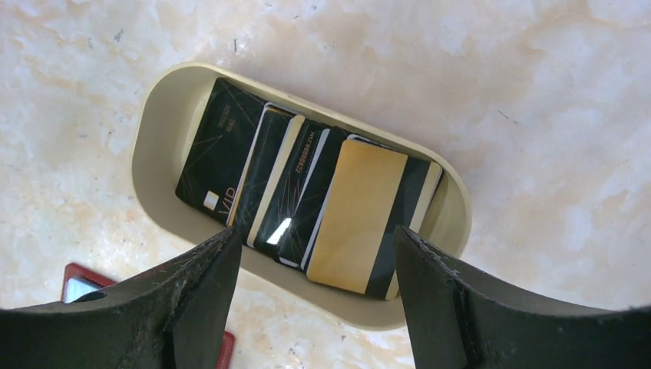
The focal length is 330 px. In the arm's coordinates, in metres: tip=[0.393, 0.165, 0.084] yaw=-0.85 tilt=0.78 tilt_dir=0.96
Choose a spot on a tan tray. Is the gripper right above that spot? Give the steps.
Tan tray: at (177, 98)
Spot straight below the gripper: (334, 215)
Gap right in the picture: about -0.099 m
Gap up in the picture: about 0.067 m
Picture right, in the arm's axes = (cos(yaw), sin(yaw)) = (cos(-0.85), sin(-0.85)) = (0.660, -0.751)
Picture up, in the arm's axes = (-sin(yaw), cos(yaw)) = (0.751, 0.660)
Move = gap right * picture right + gap up * picture up = -0.099 * (0.660, -0.751) + 0.067 * (0.751, 0.660) = (-0.015, 0.119) m
Goal = tip + move = (0.393, 0.165) + (-0.015, 0.119) = (0.378, 0.284) m
Length of the move = sqrt((-0.015)^2 + 0.119^2) = 0.120 m
Lined up (within 0.02 m)? 0.120 >= 0.02, so no
